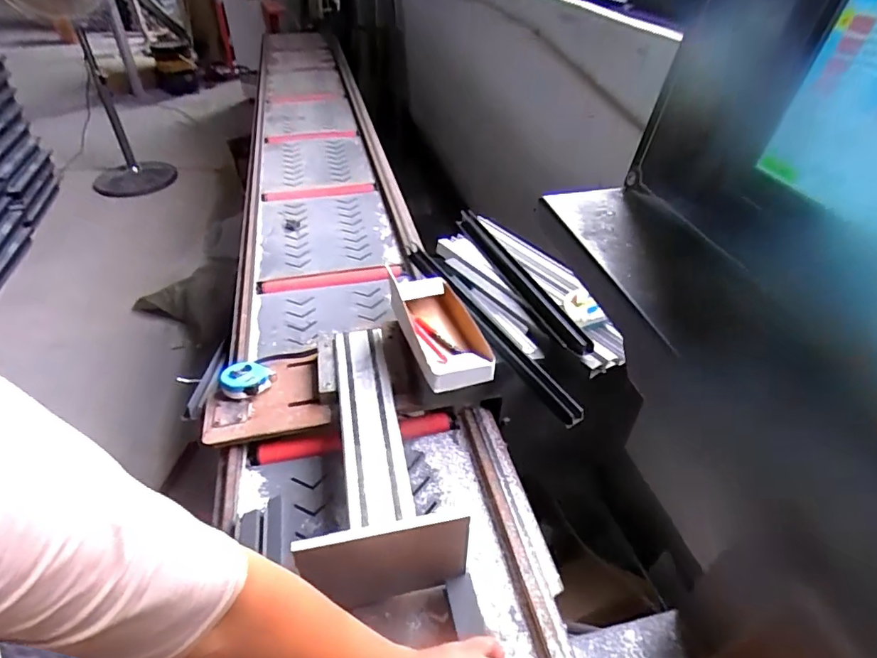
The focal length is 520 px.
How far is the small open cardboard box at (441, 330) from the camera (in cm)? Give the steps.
Edges: (388, 266), (448, 392)
True span: about 21.6 cm
Span in the image = sqrt((448 - 388)^2 + (392 - 266)^2) = 140 px
Distance = focal length * true span / span in the image = 520 * 21.6 / 140 = 80.2 cm
